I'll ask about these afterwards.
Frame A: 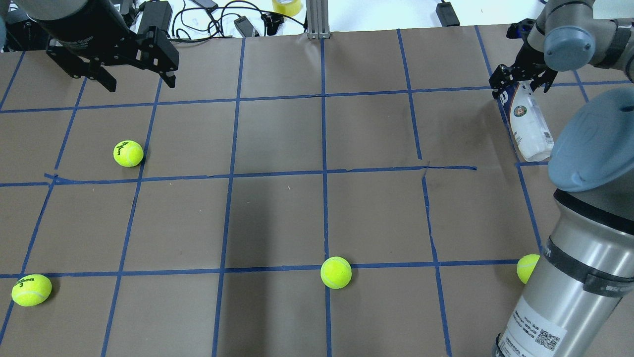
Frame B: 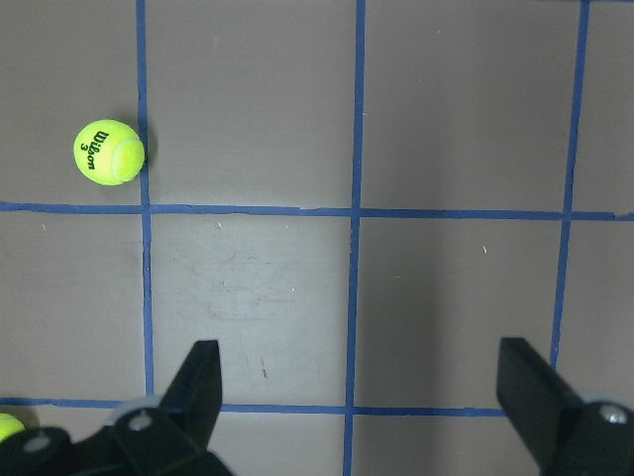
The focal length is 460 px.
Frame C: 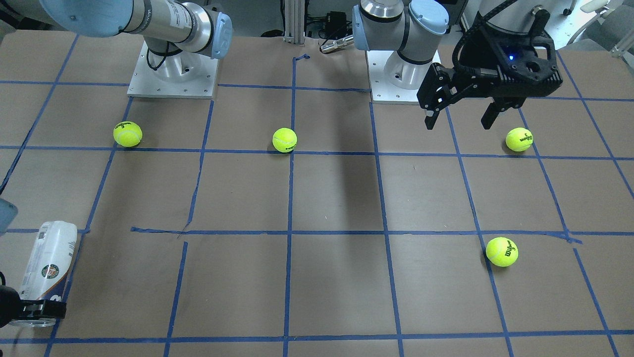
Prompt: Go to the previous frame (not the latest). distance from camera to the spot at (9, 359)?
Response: ~550mm

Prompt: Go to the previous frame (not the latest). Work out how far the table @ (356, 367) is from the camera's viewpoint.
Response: ~549mm

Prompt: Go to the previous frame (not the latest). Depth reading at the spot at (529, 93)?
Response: ~508mm

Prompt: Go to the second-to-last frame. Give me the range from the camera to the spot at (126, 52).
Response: ~505mm

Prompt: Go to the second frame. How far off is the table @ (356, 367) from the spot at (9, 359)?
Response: ~415mm

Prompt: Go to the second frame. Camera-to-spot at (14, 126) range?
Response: ~515mm

